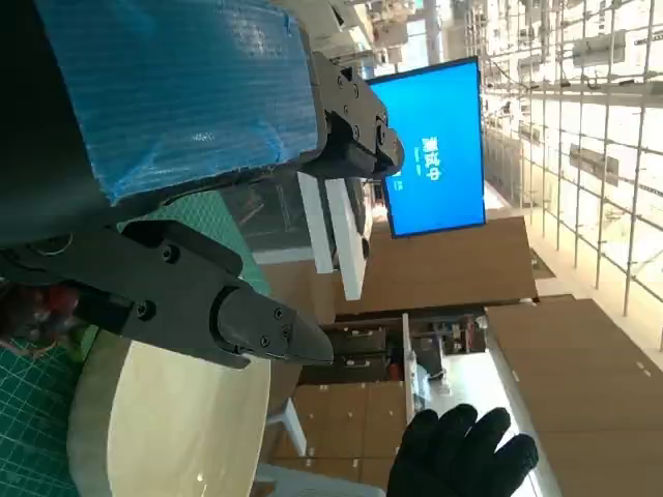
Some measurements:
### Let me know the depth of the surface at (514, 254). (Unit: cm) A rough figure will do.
It's about 297cm away.

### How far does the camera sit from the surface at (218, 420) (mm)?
Somewhere near 429mm.

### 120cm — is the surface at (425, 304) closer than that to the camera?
Nope

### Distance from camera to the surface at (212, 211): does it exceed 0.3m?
Yep

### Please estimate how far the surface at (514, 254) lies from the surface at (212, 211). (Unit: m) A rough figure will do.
About 2.89m.

